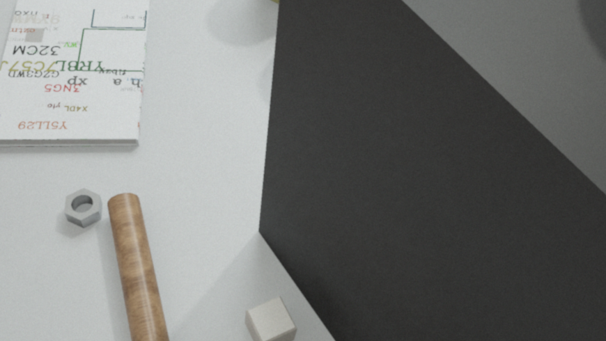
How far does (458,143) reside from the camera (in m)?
0.229

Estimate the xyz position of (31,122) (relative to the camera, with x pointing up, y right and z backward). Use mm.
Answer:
(41, -231, -518)

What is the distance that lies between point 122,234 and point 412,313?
0.234 metres

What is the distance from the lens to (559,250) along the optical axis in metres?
0.207

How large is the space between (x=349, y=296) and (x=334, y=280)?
0.051 ft

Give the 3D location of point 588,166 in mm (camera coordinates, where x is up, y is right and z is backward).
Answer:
(1, 87, -186)

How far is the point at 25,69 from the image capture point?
550 mm

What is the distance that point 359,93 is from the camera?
0.896 ft

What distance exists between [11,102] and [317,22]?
14.18 inches

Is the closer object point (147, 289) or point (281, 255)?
point (147, 289)

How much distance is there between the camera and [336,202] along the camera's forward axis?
34.3cm

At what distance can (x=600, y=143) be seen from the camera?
0.192 m

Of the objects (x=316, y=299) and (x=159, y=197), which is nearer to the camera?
(x=316, y=299)

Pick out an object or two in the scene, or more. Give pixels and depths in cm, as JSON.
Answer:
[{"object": "block", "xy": [270, 324], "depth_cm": 42.3}, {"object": "nut", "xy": [81, 200], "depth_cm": 48.6}]

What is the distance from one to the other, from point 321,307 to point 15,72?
34.6 centimetres

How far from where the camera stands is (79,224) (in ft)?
1.564

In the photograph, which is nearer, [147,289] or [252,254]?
[147,289]

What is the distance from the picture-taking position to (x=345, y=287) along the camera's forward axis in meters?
0.387
